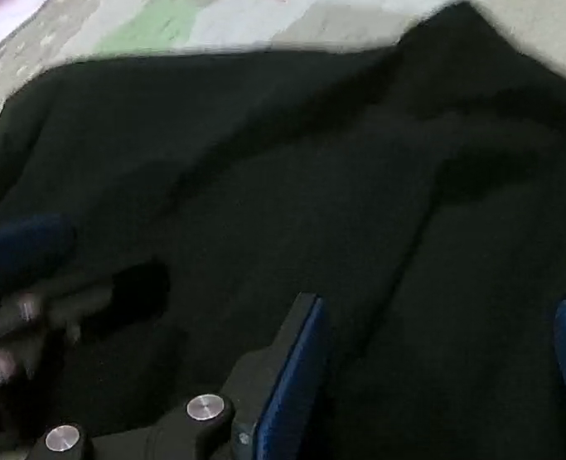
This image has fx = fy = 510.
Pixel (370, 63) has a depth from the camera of 0.20 meters.
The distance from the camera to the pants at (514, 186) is 0.14 meters.
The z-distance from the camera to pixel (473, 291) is 0.13 meters.
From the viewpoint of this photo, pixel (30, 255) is 0.20 meters away.
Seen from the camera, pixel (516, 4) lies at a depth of 0.22 meters.
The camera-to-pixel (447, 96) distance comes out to 0.17 meters.
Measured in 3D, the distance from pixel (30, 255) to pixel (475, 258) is 0.17 meters.
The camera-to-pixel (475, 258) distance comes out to 0.14 meters.
